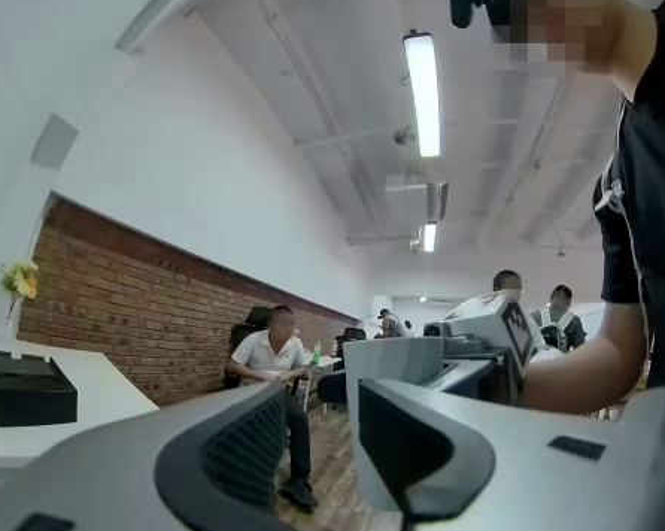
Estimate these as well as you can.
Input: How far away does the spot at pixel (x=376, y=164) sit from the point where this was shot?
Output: 273.2 centimeters
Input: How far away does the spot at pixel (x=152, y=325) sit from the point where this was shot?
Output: 109.9 centimeters
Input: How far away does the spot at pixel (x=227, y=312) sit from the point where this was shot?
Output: 167.5 centimeters
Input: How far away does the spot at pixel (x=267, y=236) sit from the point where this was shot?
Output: 196.4 centimeters
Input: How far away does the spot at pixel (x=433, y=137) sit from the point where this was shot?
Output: 174.7 centimeters
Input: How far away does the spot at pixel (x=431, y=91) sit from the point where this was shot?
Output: 134.8 centimeters
